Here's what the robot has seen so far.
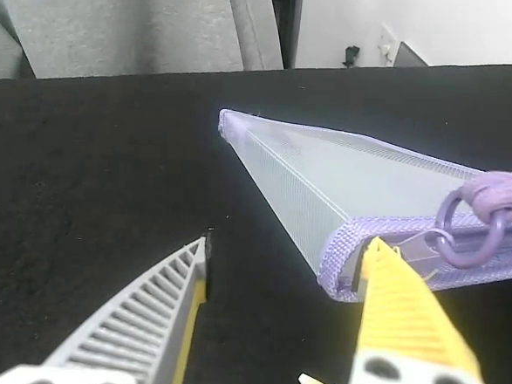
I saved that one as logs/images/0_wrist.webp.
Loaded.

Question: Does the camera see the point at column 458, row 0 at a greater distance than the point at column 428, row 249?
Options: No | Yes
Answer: Yes

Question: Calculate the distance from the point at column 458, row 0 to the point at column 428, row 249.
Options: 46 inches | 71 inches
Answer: 46 inches

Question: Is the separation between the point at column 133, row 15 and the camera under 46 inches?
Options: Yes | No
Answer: Yes

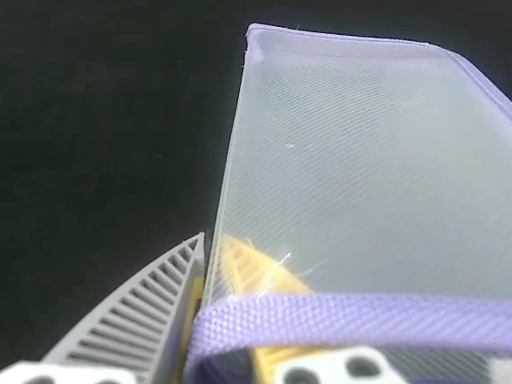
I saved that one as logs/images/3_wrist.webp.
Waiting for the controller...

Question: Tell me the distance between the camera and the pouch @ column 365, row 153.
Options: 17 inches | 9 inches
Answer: 9 inches

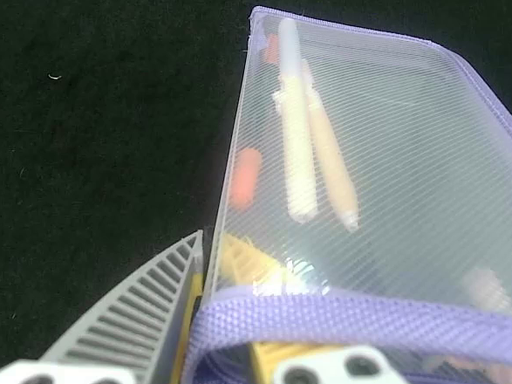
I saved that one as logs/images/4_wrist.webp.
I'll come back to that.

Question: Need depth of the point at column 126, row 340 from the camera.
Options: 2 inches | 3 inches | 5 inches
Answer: 3 inches

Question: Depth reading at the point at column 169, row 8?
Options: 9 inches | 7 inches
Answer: 9 inches

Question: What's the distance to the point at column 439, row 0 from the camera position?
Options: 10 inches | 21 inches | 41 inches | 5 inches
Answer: 10 inches

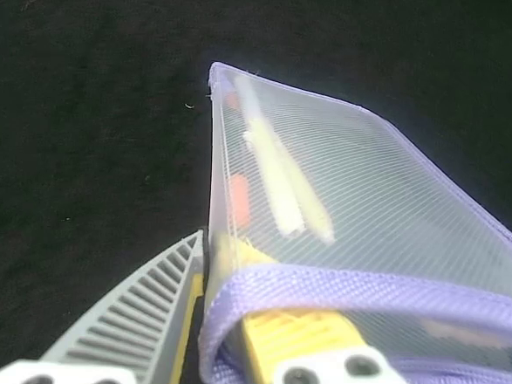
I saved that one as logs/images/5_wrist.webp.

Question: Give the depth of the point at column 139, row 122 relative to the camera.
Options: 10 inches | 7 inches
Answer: 10 inches

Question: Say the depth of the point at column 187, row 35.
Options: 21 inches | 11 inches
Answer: 11 inches

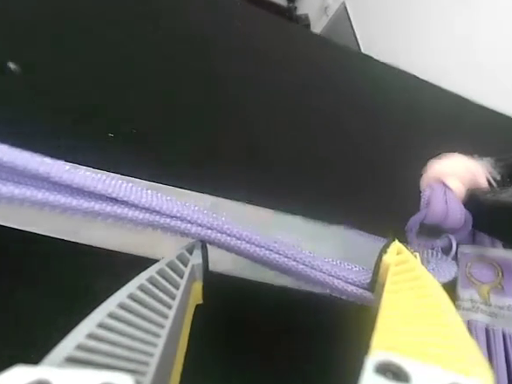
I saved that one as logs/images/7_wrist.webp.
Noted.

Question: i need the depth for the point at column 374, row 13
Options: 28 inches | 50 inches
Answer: 50 inches

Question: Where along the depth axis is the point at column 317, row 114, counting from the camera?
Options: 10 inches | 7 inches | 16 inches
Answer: 16 inches

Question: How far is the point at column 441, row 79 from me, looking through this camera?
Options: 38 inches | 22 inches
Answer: 38 inches

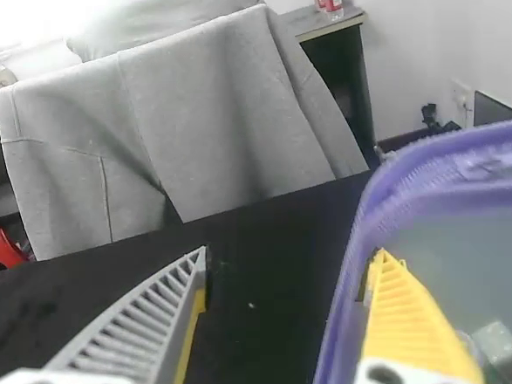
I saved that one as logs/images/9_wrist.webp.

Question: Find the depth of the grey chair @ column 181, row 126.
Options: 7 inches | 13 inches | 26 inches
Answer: 26 inches

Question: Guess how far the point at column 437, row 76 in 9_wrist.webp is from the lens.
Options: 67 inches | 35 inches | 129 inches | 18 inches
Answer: 67 inches

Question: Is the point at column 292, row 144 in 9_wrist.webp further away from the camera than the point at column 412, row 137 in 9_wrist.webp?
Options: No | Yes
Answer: No

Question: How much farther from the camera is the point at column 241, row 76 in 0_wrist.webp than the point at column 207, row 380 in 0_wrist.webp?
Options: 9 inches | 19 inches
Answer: 9 inches

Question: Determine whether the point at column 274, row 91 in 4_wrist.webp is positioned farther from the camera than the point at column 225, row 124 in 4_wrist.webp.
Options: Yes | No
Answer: No

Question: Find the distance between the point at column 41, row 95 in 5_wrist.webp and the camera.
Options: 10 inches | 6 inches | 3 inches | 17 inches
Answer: 10 inches

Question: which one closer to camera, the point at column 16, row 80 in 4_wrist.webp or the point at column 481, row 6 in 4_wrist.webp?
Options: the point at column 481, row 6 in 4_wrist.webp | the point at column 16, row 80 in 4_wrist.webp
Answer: the point at column 16, row 80 in 4_wrist.webp

